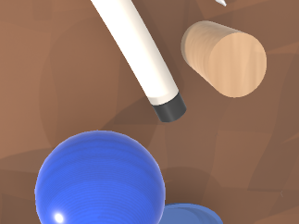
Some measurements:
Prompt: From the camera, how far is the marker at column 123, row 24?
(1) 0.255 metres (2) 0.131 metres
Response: (2)

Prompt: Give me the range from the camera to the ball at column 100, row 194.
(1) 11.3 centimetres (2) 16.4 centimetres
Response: (1)

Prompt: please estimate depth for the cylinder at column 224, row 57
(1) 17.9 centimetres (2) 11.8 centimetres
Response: (2)

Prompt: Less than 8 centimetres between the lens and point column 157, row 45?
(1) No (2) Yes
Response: (1)

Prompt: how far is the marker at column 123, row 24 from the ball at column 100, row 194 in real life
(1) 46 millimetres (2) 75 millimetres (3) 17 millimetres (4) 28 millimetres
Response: (2)

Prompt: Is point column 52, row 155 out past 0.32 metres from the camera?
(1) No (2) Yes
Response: (1)

